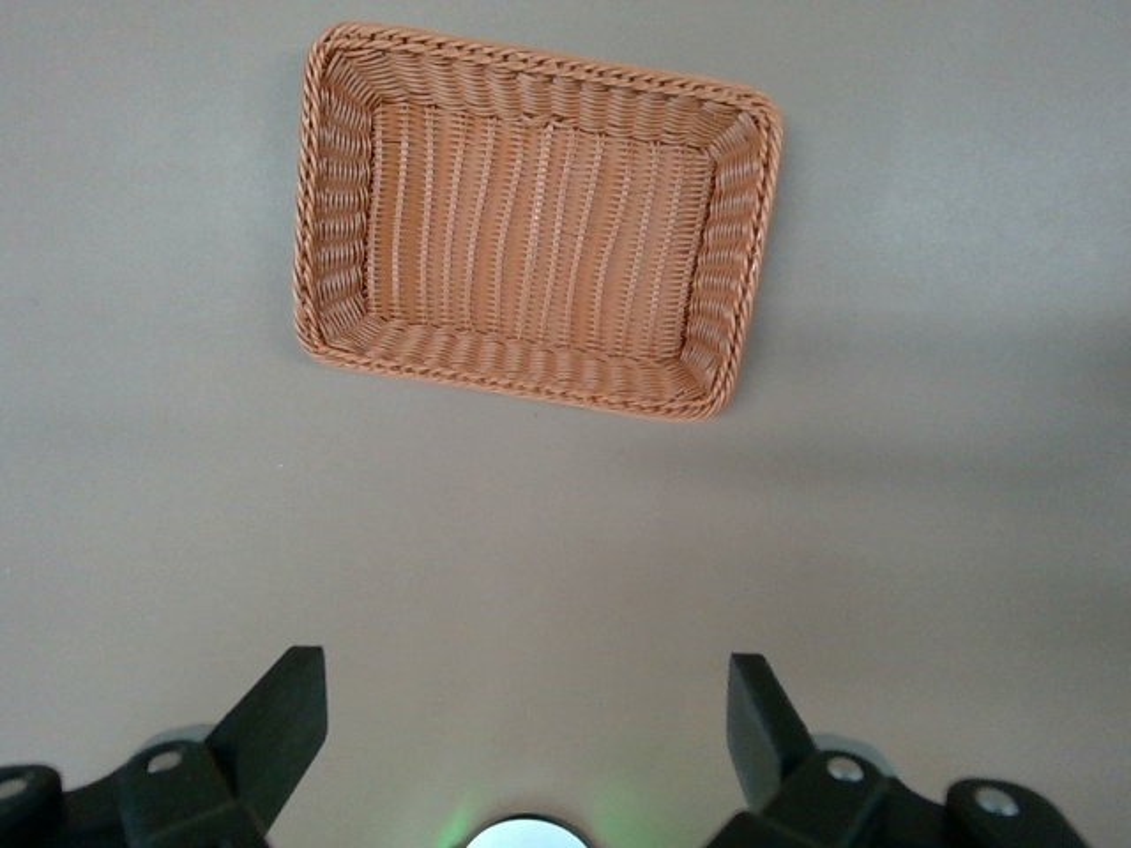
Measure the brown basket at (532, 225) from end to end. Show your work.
Real span ≈ 34.3 cm
Edges: (299, 185), (758, 260)
Span in pixels = √((758 - 299)² + (260 - 185)²) = 465 px
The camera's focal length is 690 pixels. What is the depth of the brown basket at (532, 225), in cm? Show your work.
Depth = focal length · real span / span in pixels = 690 · 34.3 / 465 = 50.9 cm
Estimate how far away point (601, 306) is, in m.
0.57
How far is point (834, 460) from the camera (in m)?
0.60
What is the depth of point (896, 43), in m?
0.52
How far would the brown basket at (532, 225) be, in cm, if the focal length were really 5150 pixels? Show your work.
Depth = focal length · real span / span in pixels = 5150 · 34.3 / 465 = 379.9 cm
